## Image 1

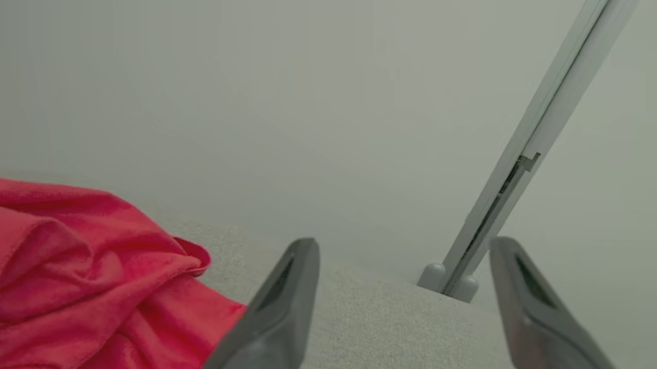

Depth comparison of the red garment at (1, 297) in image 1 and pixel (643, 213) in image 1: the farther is pixel (643, 213) in image 1.
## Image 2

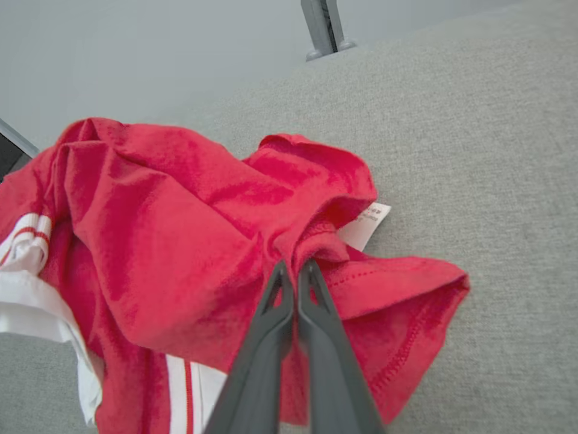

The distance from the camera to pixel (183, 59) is 70.0 centimeters.
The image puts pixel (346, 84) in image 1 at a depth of 68.2 centimeters.
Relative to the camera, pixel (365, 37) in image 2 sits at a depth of 61.3 centimeters.
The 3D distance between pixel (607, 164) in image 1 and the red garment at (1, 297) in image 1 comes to 77.2 centimeters.
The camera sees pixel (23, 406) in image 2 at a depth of 18.8 centimeters.
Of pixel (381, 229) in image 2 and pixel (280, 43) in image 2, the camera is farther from pixel (280, 43) in image 2.
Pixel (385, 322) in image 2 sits 12.4 centimeters from the camera.
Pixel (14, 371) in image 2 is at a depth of 21.0 centimeters.
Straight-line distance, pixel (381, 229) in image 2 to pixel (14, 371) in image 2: 28.6 centimeters.
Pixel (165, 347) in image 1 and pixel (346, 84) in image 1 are 51.8 centimeters apart.
